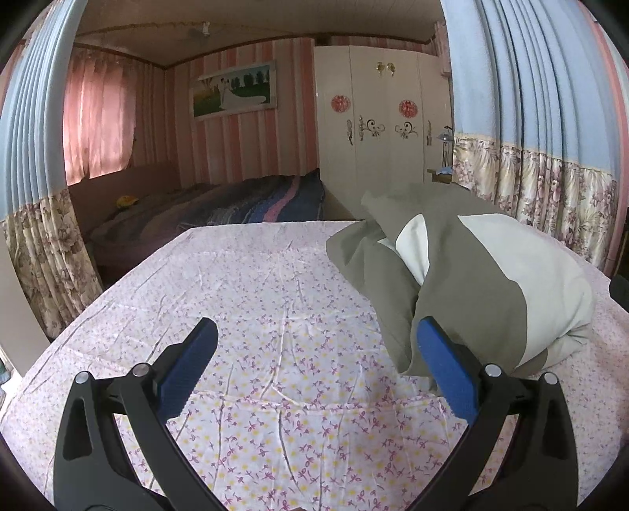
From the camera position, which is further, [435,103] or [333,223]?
[435,103]

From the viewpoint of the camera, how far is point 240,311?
0.869 ft

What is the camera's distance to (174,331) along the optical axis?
23.1cm

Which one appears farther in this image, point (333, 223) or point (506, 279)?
point (333, 223)

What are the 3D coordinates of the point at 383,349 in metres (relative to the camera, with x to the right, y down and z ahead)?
(0.062, 0.088, 0.201)

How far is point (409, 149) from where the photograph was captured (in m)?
2.388

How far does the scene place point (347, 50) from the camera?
2.000m

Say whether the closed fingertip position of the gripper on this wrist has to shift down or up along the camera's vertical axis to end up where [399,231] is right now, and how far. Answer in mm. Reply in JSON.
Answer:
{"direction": "up", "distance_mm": 55}

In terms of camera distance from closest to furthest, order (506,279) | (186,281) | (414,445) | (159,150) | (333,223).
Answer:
1. (414,445)
2. (506,279)
3. (186,281)
4. (333,223)
5. (159,150)

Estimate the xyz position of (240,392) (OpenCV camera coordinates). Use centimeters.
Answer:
(-6.0, 11.2, 16.3)

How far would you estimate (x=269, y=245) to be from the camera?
0.443m

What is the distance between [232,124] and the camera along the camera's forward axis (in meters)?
2.901

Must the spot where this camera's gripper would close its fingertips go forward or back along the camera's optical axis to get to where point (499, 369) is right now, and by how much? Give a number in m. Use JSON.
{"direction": "back", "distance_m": 0.074}

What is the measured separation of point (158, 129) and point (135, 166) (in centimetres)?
75.9

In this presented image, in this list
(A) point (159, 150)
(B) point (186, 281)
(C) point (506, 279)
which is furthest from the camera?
(A) point (159, 150)

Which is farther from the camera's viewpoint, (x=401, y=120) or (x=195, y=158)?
(x=195, y=158)

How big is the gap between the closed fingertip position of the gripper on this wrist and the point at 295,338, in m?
0.107

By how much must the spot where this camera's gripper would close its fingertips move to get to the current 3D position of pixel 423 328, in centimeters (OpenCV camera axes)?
(4.9, 0.0, -3.3)

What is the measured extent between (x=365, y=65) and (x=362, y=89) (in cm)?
31.2

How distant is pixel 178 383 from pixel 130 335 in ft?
0.773

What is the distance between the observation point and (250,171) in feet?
10.466

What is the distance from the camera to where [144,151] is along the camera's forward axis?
2444 mm

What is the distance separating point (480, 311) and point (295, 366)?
0.150 m

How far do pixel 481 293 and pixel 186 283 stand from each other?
0.366 meters

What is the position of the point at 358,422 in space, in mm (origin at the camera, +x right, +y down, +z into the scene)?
(30, 118, 136)

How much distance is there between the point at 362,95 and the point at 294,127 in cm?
105.3

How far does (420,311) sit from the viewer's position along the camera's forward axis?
5.51 inches
